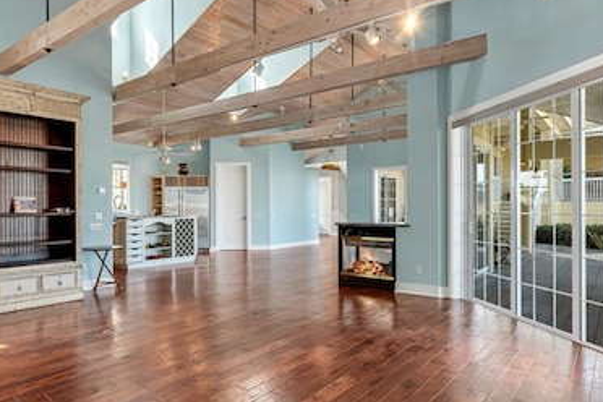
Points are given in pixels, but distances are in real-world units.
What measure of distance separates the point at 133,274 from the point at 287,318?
410cm

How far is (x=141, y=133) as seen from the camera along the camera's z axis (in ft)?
34.1

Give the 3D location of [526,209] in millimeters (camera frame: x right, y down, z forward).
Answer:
(2186, 100, 4457)

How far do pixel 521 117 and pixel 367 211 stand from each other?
657 centimetres

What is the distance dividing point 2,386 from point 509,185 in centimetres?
474

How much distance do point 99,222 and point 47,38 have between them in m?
2.75

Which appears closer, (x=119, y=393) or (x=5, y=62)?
(x=119, y=393)

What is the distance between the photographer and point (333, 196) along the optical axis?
17.8m

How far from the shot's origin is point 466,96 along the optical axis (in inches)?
207

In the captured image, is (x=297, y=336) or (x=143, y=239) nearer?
(x=297, y=336)

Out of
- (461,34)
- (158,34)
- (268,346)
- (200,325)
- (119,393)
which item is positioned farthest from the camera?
(158,34)

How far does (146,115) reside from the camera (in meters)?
9.48

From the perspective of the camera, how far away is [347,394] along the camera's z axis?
2639 mm

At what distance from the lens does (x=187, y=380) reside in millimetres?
2807

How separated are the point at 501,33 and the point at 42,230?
18.7 ft

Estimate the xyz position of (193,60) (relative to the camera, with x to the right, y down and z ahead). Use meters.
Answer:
(-1.45, -1.85, 5.80)

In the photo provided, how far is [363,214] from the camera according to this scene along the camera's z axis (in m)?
11.0

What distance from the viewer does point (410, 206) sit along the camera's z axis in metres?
5.86

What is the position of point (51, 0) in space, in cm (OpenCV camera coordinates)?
(-318, -252, 541)

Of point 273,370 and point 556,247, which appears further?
point 556,247

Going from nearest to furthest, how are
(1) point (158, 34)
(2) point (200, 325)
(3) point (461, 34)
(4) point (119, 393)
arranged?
1. (4) point (119, 393)
2. (2) point (200, 325)
3. (3) point (461, 34)
4. (1) point (158, 34)

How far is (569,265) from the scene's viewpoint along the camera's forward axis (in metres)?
3.93

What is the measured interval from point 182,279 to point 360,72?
13.6 feet
